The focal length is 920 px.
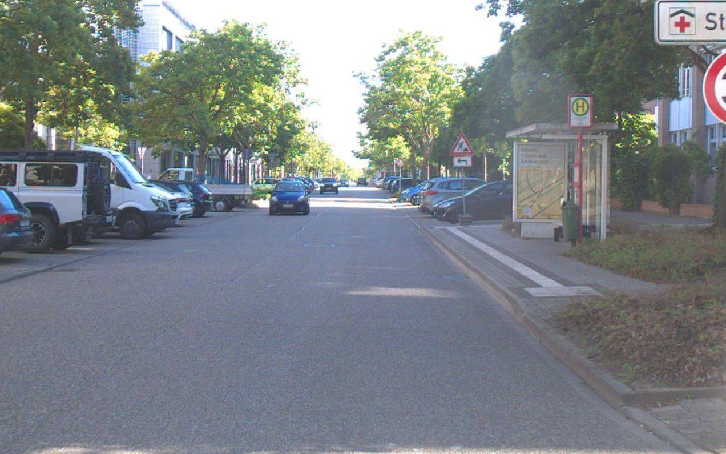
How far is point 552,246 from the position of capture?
1918cm

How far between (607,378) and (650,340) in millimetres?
467

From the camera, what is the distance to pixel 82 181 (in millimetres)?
19377

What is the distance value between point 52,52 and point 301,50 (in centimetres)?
4416

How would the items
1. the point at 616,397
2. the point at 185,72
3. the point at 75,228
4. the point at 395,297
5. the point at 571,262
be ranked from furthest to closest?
the point at 185,72, the point at 75,228, the point at 571,262, the point at 395,297, the point at 616,397

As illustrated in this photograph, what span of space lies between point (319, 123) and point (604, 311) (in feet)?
219

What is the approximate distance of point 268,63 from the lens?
50745 millimetres

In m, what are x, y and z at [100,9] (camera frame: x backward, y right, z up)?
(-34.16, -9.76, 7.71)

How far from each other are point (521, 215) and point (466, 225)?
5.68 meters

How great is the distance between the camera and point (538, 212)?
73.6 ft

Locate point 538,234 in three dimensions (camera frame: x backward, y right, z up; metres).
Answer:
(-22.43, 4.28, -0.17)

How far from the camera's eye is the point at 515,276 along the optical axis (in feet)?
45.7

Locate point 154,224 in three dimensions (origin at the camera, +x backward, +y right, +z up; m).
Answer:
(-24.61, -5.51, 0.06)

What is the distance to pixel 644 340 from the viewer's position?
737cm

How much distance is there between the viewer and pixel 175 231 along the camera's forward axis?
27.6m

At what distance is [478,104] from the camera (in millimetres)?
43151

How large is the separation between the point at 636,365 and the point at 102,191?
14933 millimetres

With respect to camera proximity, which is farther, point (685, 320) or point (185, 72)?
point (185, 72)

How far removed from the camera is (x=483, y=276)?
14926mm

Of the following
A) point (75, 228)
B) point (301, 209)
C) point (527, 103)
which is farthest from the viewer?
point (301, 209)

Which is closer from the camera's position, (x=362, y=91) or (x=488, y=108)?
(x=488, y=108)

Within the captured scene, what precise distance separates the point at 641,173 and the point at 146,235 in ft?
78.3

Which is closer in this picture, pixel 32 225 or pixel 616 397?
pixel 616 397
